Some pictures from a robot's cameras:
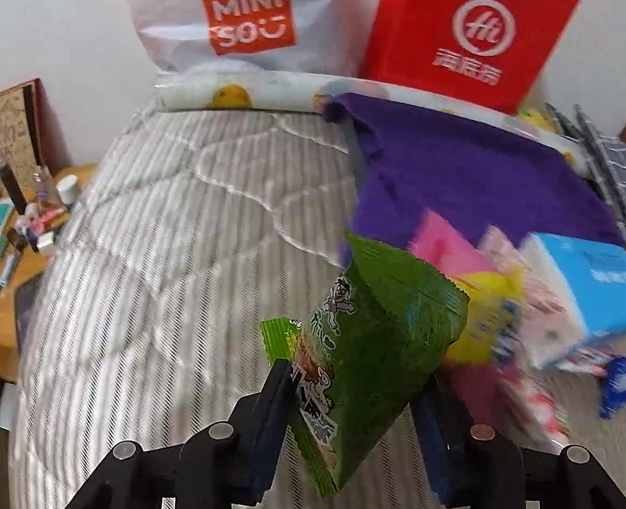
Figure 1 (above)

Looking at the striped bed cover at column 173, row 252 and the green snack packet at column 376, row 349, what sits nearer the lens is the green snack packet.
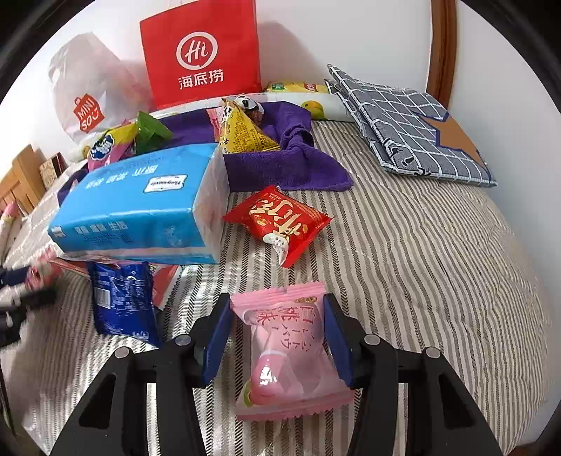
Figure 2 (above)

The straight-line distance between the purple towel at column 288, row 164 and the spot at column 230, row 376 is 0.168m.
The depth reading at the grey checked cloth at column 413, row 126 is 0.267m.
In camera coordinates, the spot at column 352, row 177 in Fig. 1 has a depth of 0.289m.
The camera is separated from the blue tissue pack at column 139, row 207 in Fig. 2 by 0.105m.
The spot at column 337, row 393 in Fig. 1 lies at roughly 0.085m from the camera.
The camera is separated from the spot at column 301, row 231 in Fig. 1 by 0.239m.
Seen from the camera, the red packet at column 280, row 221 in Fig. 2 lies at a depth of 0.145m.
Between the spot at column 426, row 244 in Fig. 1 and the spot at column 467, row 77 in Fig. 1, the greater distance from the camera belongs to the spot at column 467, row 77 in Fig. 1.
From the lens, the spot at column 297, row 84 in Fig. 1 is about 0.319m away.
